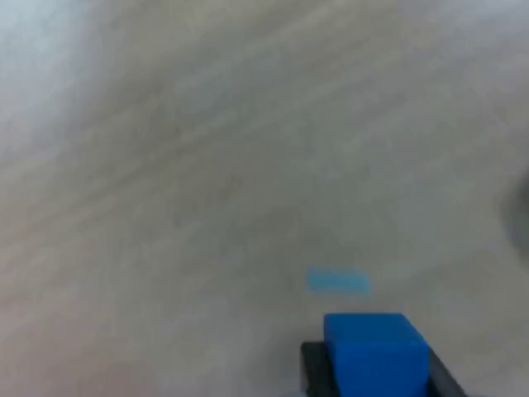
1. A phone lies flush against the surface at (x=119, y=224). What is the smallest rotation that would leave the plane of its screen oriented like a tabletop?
0°
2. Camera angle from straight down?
9°
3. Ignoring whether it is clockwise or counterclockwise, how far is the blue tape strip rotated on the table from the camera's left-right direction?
3°
